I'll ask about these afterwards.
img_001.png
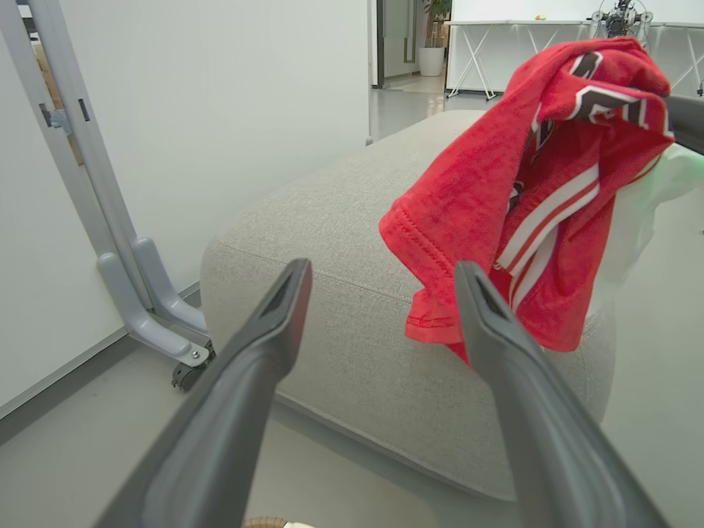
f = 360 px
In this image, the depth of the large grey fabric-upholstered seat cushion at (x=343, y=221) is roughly 47.6cm.
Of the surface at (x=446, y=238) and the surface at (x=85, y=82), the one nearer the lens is the surface at (x=446, y=238).
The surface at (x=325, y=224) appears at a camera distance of 47.6cm.
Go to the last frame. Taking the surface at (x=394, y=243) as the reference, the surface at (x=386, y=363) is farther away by 21.8cm.
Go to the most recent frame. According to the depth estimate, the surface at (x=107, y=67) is 58.8cm from the camera.
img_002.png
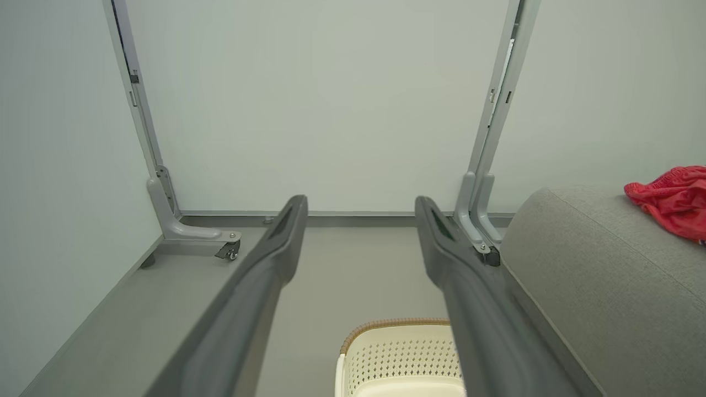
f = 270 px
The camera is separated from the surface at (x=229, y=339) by 5.8cm.
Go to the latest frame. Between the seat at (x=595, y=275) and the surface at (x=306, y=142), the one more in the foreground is the seat at (x=595, y=275).
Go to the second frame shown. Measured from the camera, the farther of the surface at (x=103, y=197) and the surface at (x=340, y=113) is the surface at (x=340, y=113).
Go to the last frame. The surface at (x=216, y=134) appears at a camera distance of 75.6cm.
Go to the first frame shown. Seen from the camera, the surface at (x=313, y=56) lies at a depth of 99.8cm.
